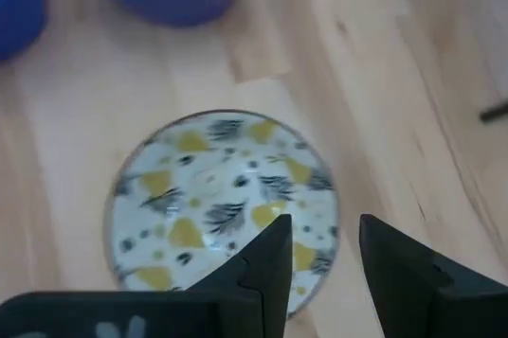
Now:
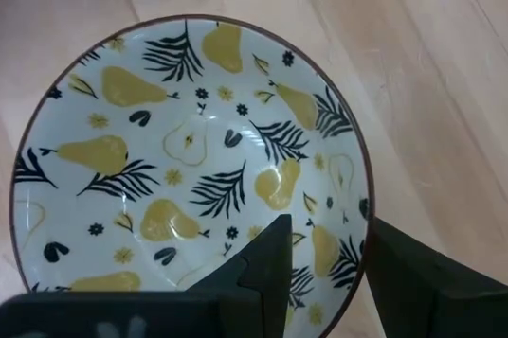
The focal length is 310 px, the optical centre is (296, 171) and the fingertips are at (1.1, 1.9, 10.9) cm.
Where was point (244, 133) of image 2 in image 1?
[250, 179]
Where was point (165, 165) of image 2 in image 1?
[191, 193]
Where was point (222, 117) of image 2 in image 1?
[238, 167]
